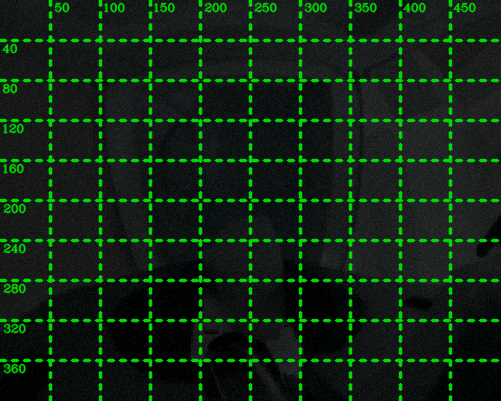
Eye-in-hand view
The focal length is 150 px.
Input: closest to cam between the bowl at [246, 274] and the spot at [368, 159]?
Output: The bowl at [246, 274] is in front.
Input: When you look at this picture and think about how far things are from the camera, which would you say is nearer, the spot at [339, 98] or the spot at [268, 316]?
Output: The nearer one is the spot at [268, 316].
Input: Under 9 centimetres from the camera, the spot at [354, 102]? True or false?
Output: false
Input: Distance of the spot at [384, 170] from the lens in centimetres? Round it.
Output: 49 centimetres, roughly.
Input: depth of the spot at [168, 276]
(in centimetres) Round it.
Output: About 7 centimetres.
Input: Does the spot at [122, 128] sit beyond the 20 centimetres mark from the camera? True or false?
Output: false
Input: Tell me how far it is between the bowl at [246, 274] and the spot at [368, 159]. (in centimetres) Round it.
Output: roughly 71 centimetres
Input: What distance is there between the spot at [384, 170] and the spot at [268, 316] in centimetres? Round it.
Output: Best guess: 68 centimetres.
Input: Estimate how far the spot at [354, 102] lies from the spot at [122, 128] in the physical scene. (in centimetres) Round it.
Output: They're about 21 centimetres apart.
